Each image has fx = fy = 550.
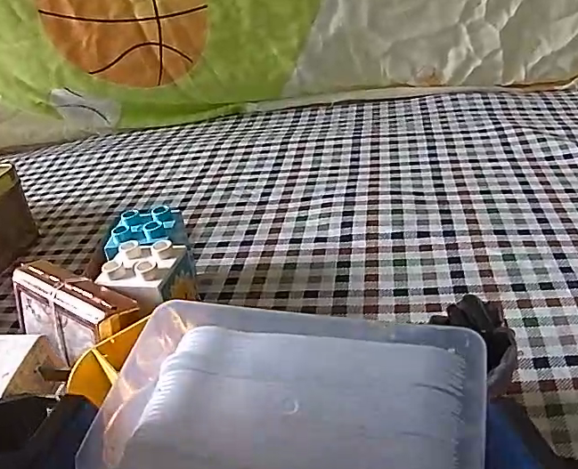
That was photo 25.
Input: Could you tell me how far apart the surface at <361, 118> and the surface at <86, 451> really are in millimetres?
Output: approx. 396 mm
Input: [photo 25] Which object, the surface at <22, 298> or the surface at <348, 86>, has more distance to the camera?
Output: the surface at <348, 86>
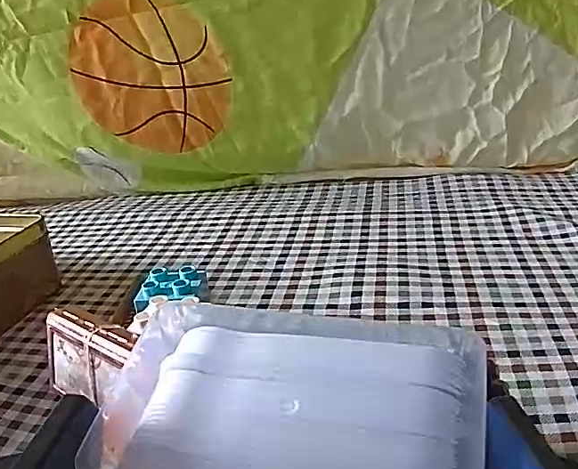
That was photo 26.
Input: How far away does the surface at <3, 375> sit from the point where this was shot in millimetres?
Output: approx. 265 mm
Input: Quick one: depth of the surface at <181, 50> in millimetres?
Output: approx. 467 mm
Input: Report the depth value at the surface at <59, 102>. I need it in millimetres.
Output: approx. 487 mm
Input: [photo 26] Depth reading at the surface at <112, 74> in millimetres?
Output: approx. 475 mm
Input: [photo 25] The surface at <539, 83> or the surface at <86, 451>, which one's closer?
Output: the surface at <86, 451>
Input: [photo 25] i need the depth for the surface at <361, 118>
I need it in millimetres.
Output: approx. 456 mm
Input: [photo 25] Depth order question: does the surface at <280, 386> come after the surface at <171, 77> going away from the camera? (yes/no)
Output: no
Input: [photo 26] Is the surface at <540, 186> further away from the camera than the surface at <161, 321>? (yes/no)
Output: yes
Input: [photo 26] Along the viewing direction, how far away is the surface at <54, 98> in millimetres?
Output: approx. 486 mm
